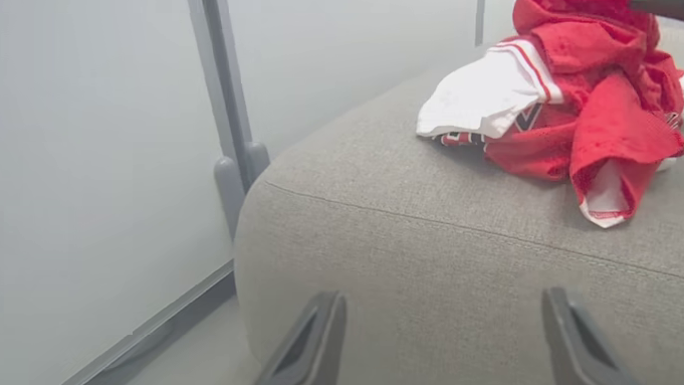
(1) Which is the more faraway one, the spot at pixel (517, 110) or the spot at pixel (523, 12)?
Solution: the spot at pixel (523, 12)
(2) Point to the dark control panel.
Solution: dark control panel not visible
(3) At which pixel can you see the seat, and how far away, in centimetres?
Solution: (515, 286), 33.6 centimetres
